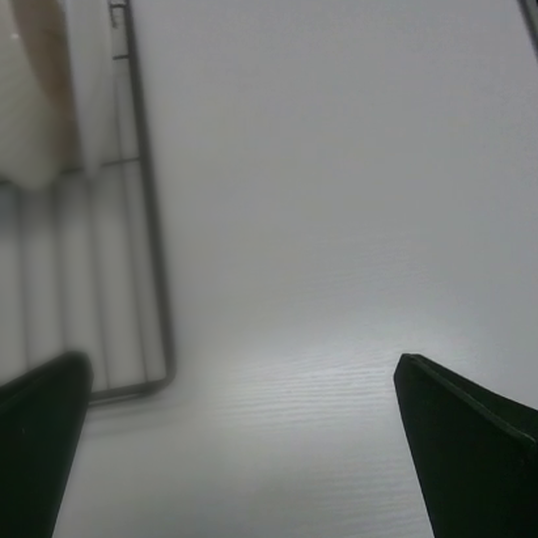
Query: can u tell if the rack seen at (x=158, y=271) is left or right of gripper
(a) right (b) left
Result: (b)
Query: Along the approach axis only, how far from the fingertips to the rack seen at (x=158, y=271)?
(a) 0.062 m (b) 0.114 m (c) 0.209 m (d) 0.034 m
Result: (c)
